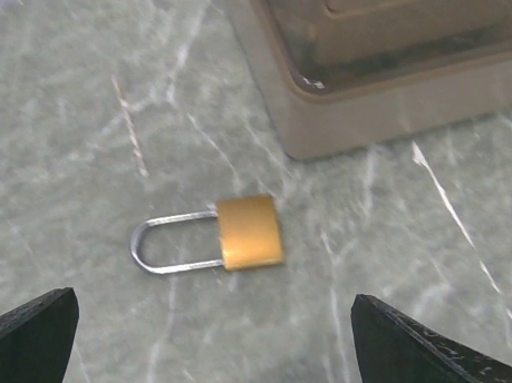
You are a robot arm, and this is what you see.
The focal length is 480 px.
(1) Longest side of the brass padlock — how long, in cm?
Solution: 11.7
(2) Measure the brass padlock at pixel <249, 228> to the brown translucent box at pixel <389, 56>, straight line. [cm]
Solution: 15.4
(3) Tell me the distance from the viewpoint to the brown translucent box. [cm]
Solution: 28.7
